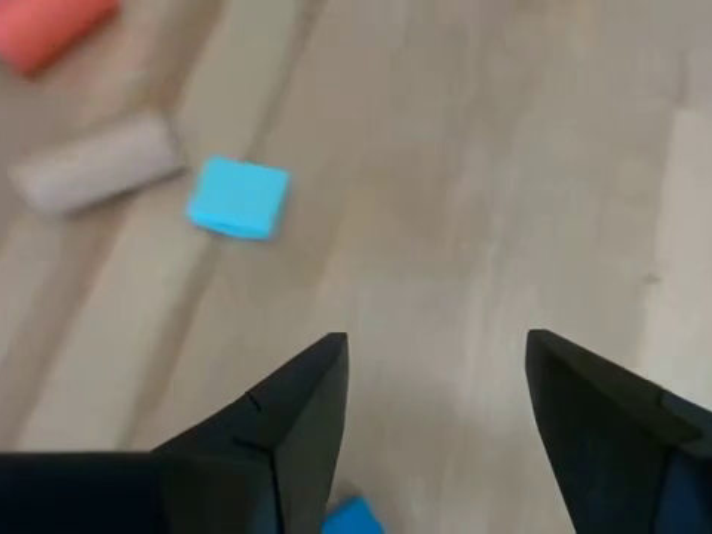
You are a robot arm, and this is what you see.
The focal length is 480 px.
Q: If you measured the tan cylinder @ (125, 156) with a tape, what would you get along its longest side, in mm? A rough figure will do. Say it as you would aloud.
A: sixty-five millimetres
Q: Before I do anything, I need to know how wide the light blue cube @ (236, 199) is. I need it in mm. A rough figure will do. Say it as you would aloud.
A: thirty-seven millimetres
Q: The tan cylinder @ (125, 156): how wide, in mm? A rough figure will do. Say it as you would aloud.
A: twenty-five millimetres
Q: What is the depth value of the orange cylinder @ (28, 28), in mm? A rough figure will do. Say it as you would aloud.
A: two hundred fourteen millimetres
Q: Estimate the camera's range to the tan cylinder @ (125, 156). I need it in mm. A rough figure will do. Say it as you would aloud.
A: one hundred ninety-five millimetres
